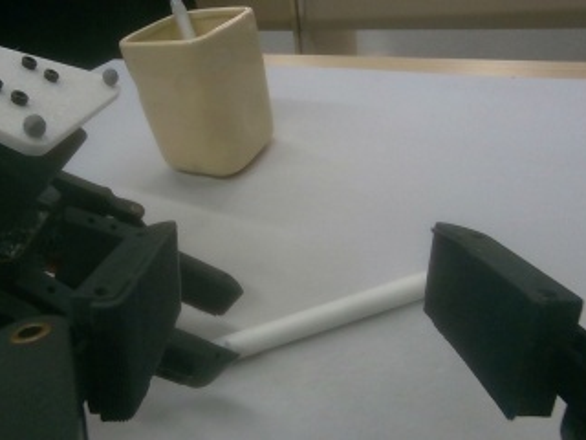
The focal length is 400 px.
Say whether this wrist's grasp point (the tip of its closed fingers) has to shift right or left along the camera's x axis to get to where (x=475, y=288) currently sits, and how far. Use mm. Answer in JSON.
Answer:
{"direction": "right", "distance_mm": 37}

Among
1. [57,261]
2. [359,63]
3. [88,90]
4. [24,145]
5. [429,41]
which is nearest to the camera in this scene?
[24,145]

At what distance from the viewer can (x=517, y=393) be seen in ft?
0.249

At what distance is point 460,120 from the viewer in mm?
347

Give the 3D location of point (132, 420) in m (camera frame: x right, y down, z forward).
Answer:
(-0.075, 0.094, 0.179)

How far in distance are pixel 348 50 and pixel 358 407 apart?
1.830m

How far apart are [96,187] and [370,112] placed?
0.272 meters

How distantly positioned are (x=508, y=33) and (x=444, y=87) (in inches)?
52.71

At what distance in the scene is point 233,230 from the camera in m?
0.274

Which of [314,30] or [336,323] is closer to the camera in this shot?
[336,323]

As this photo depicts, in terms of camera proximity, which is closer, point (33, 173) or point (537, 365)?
point (537, 365)

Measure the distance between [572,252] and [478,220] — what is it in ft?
0.161

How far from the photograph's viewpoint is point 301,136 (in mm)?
360

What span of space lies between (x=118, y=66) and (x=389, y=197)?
20.59 inches

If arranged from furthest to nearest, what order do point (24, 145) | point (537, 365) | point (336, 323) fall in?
1. point (336, 323)
2. point (24, 145)
3. point (537, 365)

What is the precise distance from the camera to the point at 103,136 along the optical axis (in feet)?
1.358

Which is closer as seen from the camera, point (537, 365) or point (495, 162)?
point (537, 365)

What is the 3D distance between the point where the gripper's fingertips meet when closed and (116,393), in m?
0.060

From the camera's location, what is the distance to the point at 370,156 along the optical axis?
0.322 m

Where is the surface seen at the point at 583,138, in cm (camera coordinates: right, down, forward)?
(21.2, -6.0, 30.5)

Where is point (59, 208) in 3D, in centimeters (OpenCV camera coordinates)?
(-9.8, -0.5, 15.9)

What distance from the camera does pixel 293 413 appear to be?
175 millimetres

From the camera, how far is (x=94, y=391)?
2.60 inches

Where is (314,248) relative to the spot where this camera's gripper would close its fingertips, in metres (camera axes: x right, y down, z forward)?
(0.012, 0.009, 0.139)

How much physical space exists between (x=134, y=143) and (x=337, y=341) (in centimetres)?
30.0

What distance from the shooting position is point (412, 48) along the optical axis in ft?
5.468

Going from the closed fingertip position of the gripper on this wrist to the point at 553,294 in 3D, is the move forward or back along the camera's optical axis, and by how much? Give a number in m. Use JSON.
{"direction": "back", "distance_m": 0.040}
